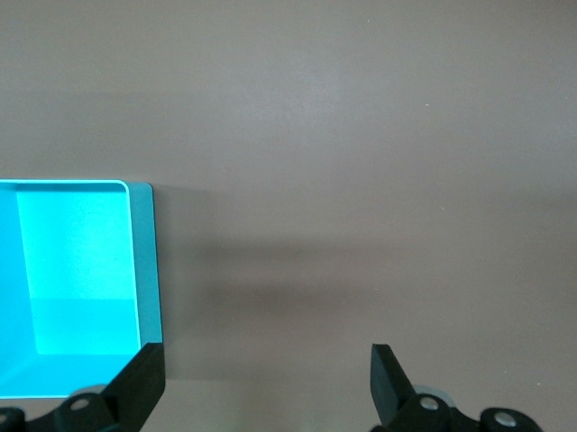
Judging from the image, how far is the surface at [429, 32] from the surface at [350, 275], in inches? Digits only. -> 15.5
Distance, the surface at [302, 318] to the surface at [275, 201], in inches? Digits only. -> 8.1
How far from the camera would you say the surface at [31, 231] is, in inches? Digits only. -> 22.3
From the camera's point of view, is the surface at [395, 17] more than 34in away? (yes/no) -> no
